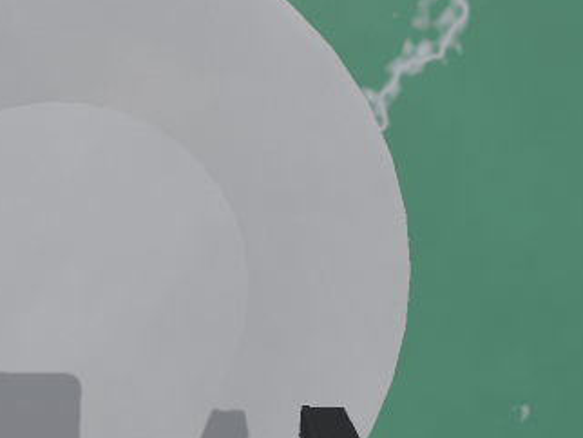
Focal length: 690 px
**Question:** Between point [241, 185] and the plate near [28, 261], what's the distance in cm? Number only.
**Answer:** 5.6

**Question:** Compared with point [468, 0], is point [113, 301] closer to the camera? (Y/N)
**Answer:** Y

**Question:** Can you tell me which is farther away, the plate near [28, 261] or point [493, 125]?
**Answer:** point [493, 125]

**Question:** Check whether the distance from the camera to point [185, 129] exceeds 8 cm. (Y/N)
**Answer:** Y

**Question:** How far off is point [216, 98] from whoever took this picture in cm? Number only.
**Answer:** 16.5

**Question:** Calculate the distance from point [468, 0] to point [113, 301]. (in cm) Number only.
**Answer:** 12.2

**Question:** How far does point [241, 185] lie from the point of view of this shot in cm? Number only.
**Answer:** 17.4

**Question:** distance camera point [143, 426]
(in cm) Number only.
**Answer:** 17.5

